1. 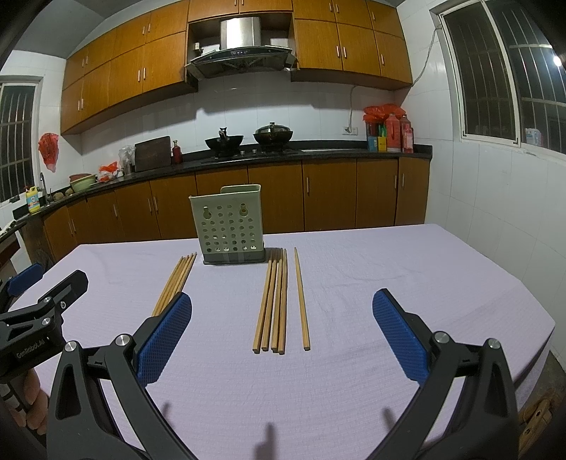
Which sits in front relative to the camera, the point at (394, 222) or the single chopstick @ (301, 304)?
the single chopstick @ (301, 304)
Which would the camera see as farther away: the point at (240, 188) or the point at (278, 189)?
the point at (278, 189)
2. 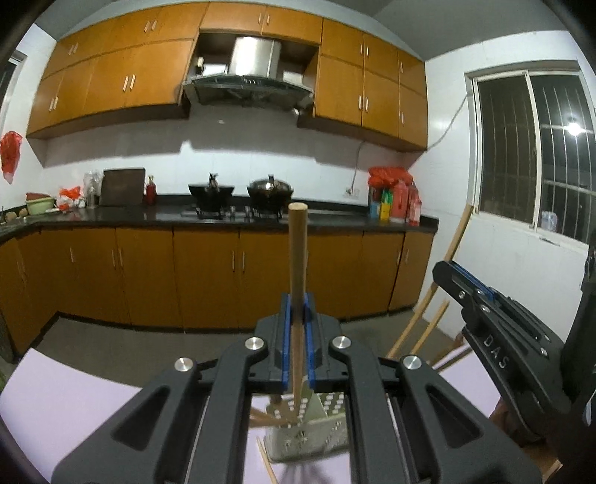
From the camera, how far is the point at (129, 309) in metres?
1.145 meters
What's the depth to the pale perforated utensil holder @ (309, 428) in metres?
0.179 meters
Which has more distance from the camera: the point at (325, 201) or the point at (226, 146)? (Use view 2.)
the point at (325, 201)
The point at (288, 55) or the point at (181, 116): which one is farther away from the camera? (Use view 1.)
the point at (181, 116)
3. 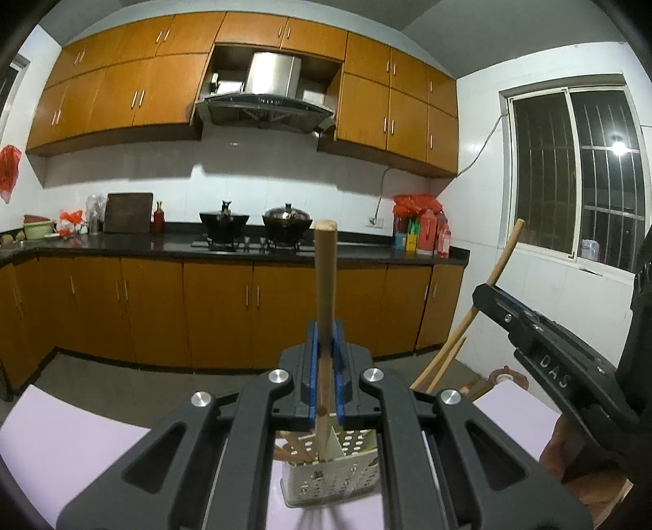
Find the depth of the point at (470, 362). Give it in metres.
1.616 meters
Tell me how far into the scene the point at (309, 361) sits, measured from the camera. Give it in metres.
0.092 meters
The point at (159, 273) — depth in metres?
1.098 meters
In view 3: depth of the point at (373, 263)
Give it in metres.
1.492 meters
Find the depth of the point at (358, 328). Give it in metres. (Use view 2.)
1.613 meters
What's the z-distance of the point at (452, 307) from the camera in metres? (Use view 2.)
1.475 meters
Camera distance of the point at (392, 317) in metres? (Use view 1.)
0.082 meters
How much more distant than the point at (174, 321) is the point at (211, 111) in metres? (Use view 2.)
0.241 meters
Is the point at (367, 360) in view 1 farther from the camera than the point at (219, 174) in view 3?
no
